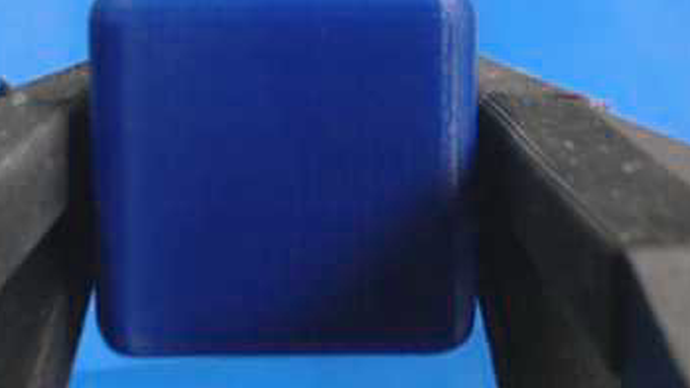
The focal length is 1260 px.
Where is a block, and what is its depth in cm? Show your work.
Location: (280, 154)
Opposite edges: (90, 161), (473, 156)
Apparent size = √((473 - 90)² + (161 - 156)²) = 383 px
Real size ≈ 4.2 cm
Distance = focal length · real size / apparent size = 1260 · 4.2 / 383 = 13.8 cm
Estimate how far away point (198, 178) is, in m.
0.135
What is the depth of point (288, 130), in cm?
13.5
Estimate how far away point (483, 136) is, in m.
0.141
